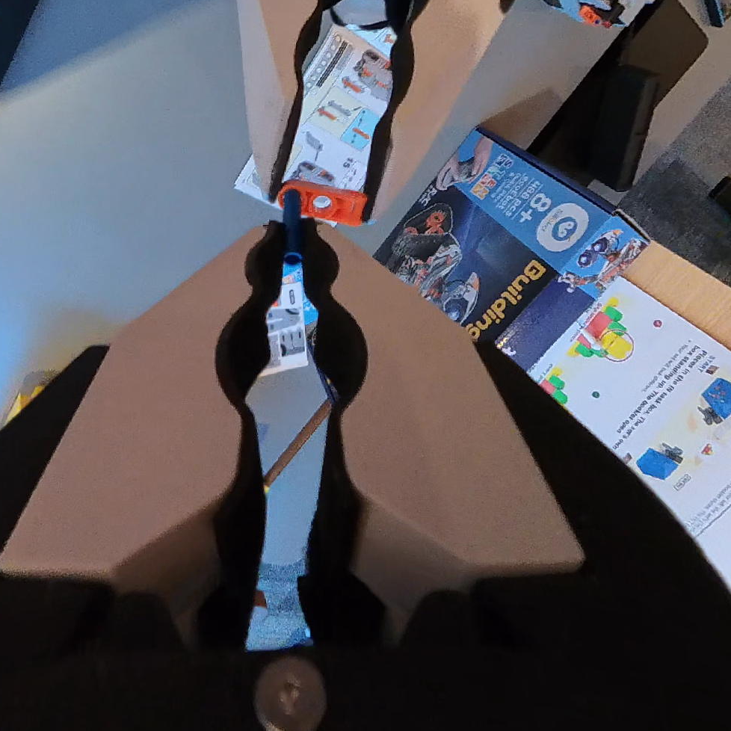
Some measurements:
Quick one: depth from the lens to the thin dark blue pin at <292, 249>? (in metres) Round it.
0.13 m
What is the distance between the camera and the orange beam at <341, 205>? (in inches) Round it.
6 in
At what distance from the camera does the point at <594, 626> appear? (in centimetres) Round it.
7 cm
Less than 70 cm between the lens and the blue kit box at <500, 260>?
yes
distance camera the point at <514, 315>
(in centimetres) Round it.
52 cm
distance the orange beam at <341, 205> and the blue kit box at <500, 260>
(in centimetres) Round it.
42 cm
